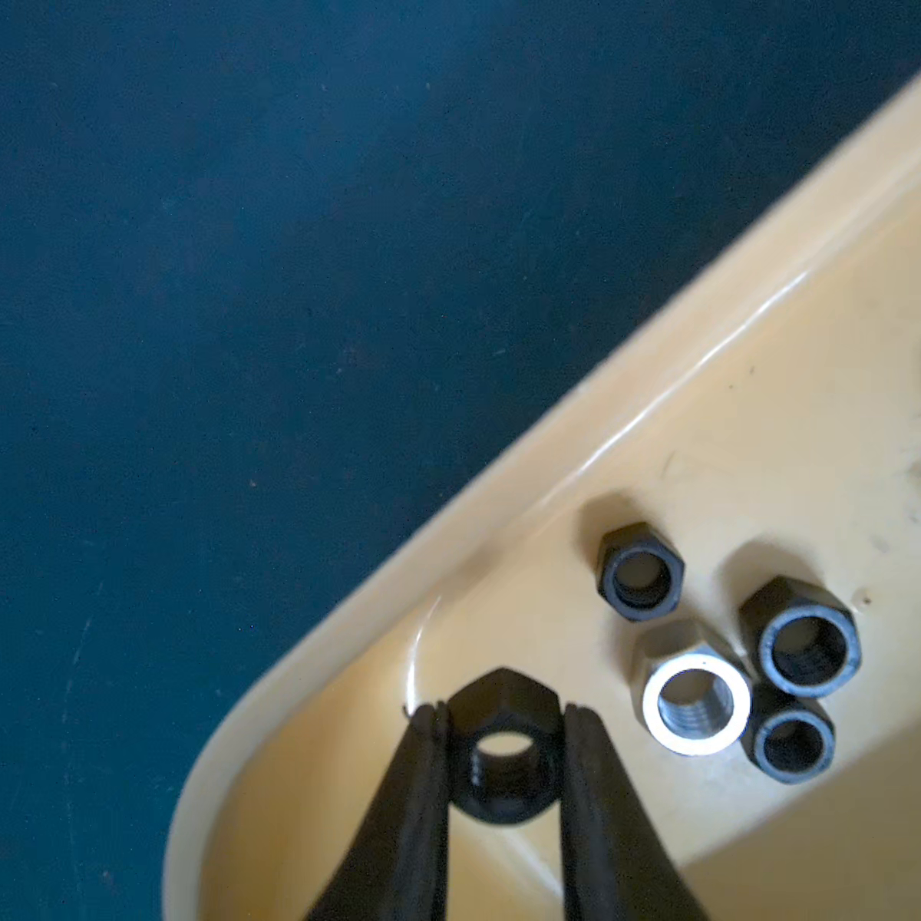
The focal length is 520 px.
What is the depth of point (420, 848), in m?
0.07
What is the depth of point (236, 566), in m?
0.14
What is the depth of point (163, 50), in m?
0.12
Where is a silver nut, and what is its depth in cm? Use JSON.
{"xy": [692, 692], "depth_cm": 12.2}
